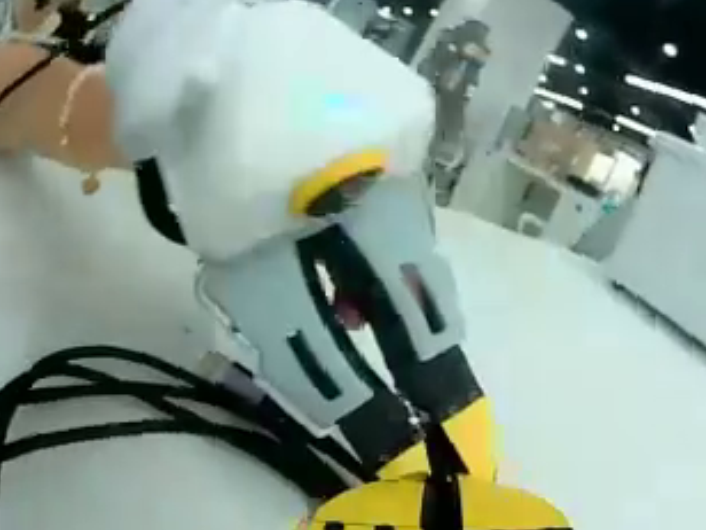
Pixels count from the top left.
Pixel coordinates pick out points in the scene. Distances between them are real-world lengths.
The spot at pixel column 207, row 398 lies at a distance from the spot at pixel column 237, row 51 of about 13cm.
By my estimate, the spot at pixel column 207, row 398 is 19cm from the camera.
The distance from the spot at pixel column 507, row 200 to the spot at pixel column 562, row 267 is 330cm.
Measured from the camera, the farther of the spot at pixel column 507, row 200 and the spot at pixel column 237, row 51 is the spot at pixel column 507, row 200.
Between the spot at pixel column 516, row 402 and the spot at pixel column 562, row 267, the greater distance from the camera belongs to the spot at pixel column 562, row 267.
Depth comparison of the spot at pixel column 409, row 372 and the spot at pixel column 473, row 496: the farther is the spot at pixel column 409, row 372.
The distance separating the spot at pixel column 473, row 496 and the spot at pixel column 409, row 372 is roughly 7cm.
